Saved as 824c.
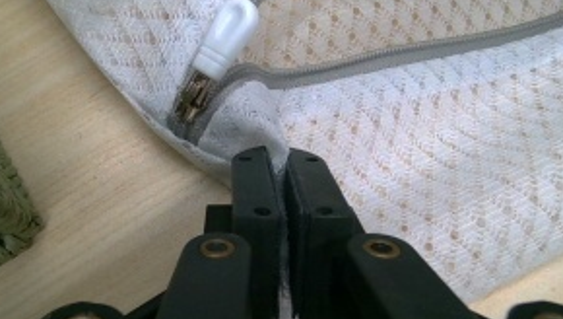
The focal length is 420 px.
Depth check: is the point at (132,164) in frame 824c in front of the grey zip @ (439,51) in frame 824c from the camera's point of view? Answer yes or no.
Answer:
Yes.
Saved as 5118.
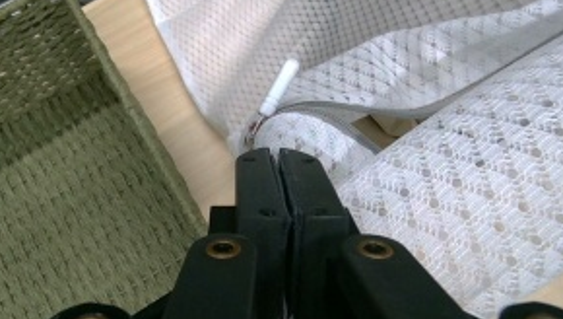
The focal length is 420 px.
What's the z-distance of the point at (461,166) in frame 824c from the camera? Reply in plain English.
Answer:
The estimated depth of the point at (461,166) in frame 824c from the camera is 10.6 cm.
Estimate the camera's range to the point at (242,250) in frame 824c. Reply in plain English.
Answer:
The camera sees the point at (242,250) in frame 824c at a depth of 7.1 cm.
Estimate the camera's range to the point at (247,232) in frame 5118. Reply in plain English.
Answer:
The point at (247,232) in frame 5118 appears at a camera distance of 8.6 cm.
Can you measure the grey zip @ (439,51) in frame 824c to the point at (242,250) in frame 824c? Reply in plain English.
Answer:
The estimated distance from the point at (242,250) in frame 824c to the grey zip @ (439,51) in frame 824c is 9.4 cm.
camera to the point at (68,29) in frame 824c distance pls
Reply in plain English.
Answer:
The range from the camera to the point at (68,29) in frame 824c is 11.9 cm.
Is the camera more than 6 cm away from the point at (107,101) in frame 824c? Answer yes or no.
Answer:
Yes.
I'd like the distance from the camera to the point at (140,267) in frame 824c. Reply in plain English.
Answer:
The camera is separated from the point at (140,267) in frame 824c by 10.2 cm.
